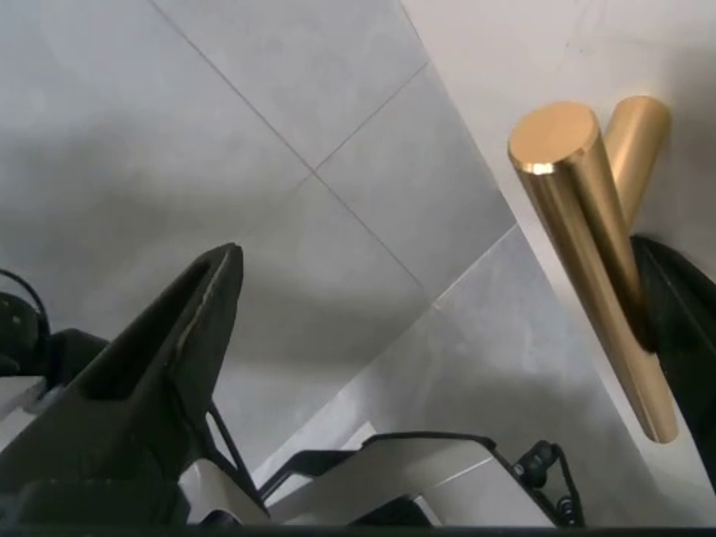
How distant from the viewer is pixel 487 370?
0.82 m

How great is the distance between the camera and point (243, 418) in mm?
894

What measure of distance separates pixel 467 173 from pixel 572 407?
0.38 meters

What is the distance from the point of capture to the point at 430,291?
859 millimetres

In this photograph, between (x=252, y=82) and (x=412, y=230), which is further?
(x=412, y=230)

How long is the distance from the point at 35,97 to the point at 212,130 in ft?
0.53

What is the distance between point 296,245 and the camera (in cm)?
69.8

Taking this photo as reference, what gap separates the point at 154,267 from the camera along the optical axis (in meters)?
0.65

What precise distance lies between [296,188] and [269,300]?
193 mm

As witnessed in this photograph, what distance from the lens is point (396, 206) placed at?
0.71 meters

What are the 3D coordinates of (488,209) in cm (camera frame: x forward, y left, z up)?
(78.1, -21.4, 9.7)

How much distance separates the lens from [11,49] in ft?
1.51

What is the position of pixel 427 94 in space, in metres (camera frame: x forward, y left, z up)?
(0.616, -0.090, 0.222)

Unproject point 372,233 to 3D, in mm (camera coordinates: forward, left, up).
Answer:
(730, -23, 53)

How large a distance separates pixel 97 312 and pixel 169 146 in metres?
0.26

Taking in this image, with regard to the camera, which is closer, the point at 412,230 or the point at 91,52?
the point at 91,52

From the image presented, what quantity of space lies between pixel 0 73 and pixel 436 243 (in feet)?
1.88

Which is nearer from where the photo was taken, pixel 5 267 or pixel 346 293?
pixel 5 267

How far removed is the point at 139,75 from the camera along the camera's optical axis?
502mm

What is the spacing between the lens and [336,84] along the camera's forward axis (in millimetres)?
570

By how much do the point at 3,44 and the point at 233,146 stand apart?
0.22m
